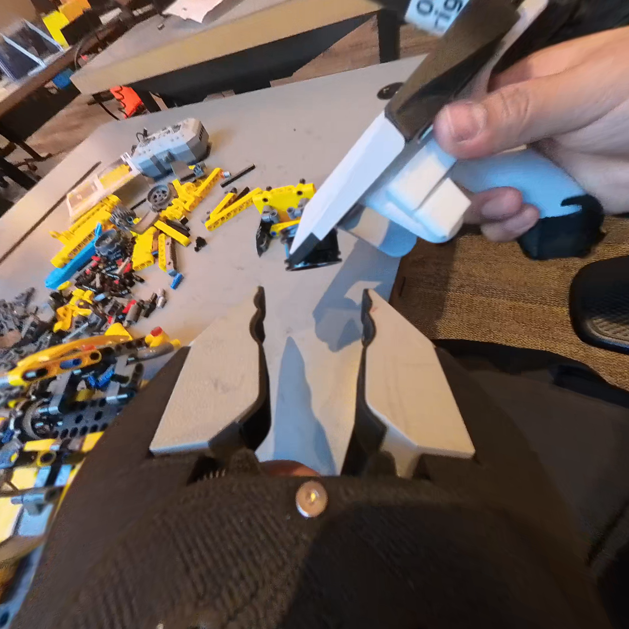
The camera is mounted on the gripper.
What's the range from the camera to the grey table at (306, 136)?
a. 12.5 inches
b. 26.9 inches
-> a
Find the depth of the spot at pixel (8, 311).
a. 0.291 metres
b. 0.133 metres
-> a
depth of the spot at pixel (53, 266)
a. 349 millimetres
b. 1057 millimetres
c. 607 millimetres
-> a
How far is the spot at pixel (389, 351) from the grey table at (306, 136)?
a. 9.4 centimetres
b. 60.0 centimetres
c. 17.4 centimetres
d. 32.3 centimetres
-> d
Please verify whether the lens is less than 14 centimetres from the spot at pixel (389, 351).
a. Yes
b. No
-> a
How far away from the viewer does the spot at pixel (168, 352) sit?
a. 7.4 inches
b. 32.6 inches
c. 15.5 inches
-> a
